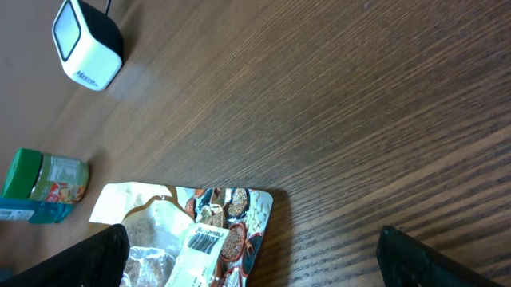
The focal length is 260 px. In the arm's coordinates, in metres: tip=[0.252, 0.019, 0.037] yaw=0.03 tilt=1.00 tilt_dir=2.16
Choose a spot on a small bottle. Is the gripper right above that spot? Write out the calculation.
Small bottle: pixel (46, 178)
Going straight down, the gripper lands at: (316, 239)
Gap right in the picture ~ -0.349 m
Gap up in the picture ~ 0.073 m
Picture right, in the arm's axes = (cos(yaw), sin(yaw)) = (cos(0.03), sin(0.03)) = (1.000, 0.030)
Picture up, in the arm's axes = (-sin(yaw), cos(yaw)) = (-0.030, 1.000)
Move = gap right * picture right + gap up * picture up = -0.349 * (1.000, 0.030) + 0.073 * (-0.030, 1.000) = (-0.351, 0.063) m
Goal = tip + move = (0.252, 0.019) + (-0.351, 0.063) = (-0.099, 0.082) m
Length of the move = sqrt((-0.351)**2 + 0.063**2) = 0.357 m
Lined up (within 0.02 m)? 0.357 >= 0.02, so no
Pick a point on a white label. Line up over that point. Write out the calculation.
White label: pixel (20, 214)
Going straight down, the gripper lands at: (316, 239)
Gap right in the picture ~ -0.439 m
Gap up in the picture ~ 0.031 m
Picture right, in the arm's axes = (cos(yaw), sin(yaw)) = (cos(0.03), sin(0.03)) = (1.000, 0.030)
Picture up, in the arm's axes = (-sin(yaw), cos(yaw)) = (-0.030, 1.000)
Move = gap right * picture right + gap up * picture up = -0.439 * (1.000, 0.030) + 0.031 * (-0.030, 1.000) = (-0.440, 0.018) m
Goal = tip + move = (0.252, 0.019) + (-0.440, 0.018) = (-0.188, 0.037) m
Length of the move = sqrt((-0.440)**2 + 0.018**2) = 0.440 m
Lined up before the move (within 0.02 m)? 0.440 >= 0.02, so no
